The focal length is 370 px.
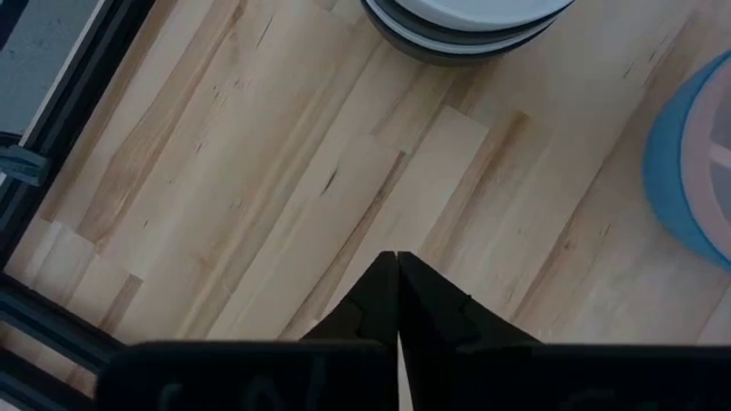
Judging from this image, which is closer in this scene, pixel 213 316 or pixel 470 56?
pixel 470 56

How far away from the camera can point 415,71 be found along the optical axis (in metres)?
0.30

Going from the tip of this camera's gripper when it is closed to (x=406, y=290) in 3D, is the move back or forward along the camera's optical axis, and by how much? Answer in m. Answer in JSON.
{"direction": "back", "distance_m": 0.027}

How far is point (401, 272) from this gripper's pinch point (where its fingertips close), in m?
0.02

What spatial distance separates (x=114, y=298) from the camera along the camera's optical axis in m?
0.31

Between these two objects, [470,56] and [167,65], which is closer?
[470,56]

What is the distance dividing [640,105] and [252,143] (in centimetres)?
31.8

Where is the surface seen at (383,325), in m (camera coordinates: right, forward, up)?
(0.003, 0.064, -0.020)

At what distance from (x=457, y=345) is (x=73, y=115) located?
357 mm

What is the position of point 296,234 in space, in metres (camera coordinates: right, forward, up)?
(-0.059, 0.304, -0.021)

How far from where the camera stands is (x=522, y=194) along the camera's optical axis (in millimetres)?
301

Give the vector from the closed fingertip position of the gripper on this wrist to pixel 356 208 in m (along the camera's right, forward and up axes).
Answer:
(-0.019, 0.193, 0.020)

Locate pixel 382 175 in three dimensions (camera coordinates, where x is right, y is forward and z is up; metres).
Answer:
(0.011, 0.302, 0.028)

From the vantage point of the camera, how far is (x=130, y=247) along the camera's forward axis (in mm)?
306

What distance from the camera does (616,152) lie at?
300 mm

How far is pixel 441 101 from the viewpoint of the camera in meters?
0.30

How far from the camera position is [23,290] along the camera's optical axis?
0.30 meters

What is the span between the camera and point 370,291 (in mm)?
77

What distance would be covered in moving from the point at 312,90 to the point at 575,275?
0.864 ft

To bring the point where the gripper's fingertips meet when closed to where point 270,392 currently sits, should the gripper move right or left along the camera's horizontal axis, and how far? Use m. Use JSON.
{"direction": "left", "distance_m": 0.019}

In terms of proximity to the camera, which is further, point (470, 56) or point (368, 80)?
point (368, 80)

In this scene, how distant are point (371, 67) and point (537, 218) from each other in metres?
0.18

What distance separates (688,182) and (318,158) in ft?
0.84

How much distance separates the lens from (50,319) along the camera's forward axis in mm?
292

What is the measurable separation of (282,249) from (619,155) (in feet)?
0.94
